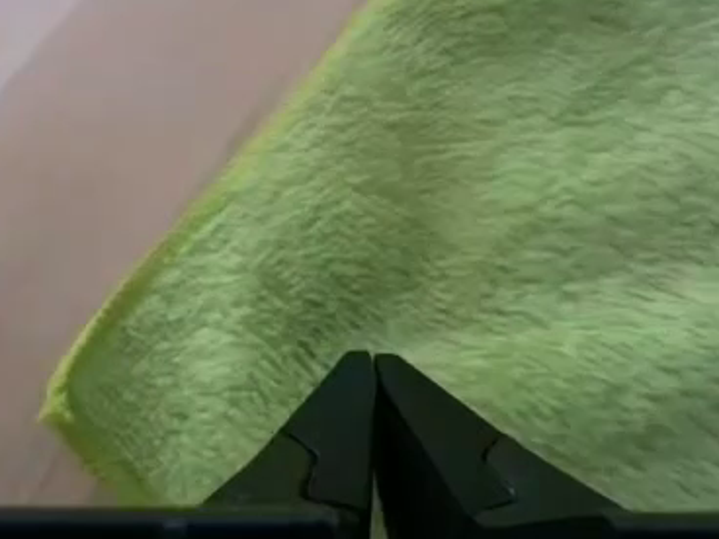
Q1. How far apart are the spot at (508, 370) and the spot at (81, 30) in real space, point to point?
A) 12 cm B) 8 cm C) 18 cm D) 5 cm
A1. A) 12 cm

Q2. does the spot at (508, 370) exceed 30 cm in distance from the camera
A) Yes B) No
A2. B) No

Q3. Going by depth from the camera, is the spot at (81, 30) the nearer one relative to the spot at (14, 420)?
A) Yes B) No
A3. B) No

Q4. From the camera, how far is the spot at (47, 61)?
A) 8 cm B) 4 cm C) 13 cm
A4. C) 13 cm

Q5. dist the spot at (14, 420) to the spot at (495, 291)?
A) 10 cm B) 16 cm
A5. A) 10 cm

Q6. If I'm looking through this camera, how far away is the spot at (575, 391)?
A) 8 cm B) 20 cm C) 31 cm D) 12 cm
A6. D) 12 cm

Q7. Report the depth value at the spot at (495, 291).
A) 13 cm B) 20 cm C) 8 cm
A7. A) 13 cm

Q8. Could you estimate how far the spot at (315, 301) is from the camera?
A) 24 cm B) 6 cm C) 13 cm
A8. C) 13 cm

